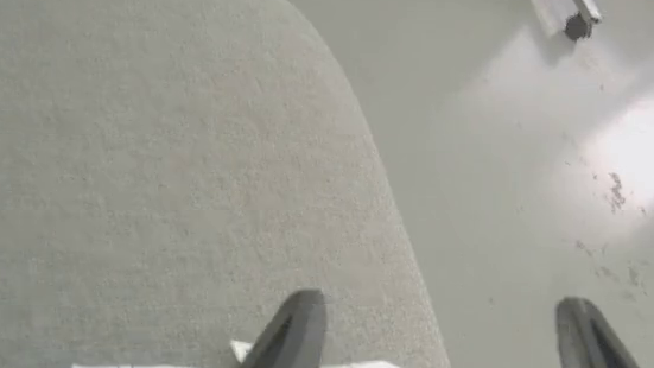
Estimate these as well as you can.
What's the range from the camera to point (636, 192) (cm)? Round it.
106 cm
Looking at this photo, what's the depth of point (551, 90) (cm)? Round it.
113 cm
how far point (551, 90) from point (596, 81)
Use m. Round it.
0.17 m
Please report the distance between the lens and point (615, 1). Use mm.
1479 mm
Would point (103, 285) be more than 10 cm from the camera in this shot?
yep
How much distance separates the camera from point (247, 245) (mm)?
276 mm
